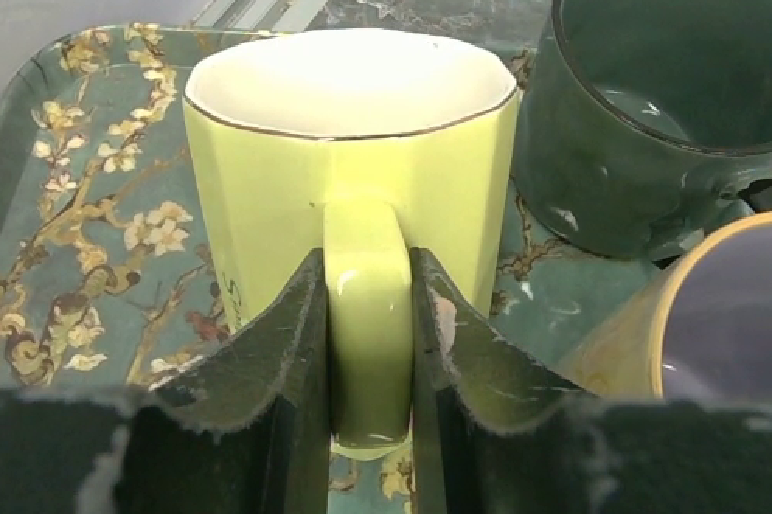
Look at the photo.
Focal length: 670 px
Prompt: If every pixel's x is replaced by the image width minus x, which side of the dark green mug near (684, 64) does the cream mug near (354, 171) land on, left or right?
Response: right

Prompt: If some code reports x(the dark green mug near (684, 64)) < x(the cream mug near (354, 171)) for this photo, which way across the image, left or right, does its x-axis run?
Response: left

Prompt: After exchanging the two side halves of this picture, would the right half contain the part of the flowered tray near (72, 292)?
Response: yes

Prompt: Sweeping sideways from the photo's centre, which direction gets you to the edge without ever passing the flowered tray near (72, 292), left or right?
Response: right

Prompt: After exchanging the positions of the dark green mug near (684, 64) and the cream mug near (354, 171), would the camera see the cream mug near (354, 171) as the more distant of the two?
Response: yes

